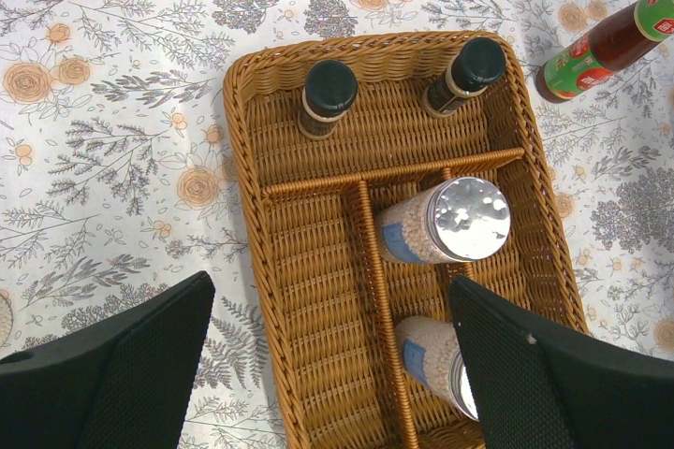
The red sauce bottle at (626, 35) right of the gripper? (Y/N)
Y

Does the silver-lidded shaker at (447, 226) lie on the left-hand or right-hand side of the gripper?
right

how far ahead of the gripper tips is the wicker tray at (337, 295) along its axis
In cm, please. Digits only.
12.4

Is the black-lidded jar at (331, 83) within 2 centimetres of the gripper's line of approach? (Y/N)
N

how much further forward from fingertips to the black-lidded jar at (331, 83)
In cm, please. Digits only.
20.1

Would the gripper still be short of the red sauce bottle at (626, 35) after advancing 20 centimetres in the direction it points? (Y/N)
Y

